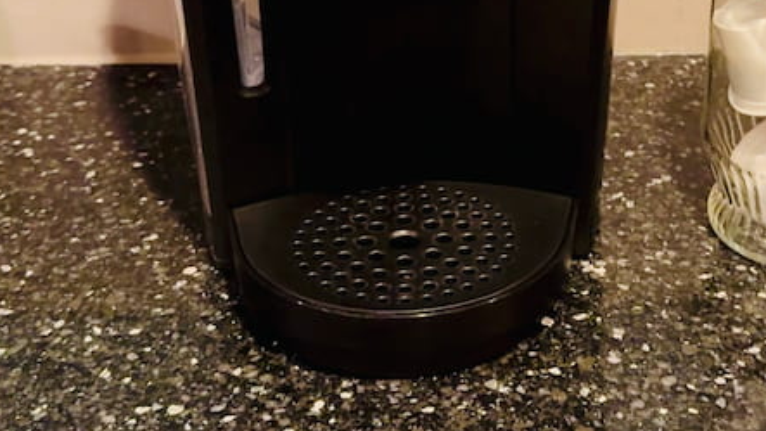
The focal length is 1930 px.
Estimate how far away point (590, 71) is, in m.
0.837
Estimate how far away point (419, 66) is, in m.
0.842
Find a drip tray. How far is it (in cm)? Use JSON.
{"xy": [403, 272], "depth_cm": 80.6}
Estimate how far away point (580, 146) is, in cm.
85.1
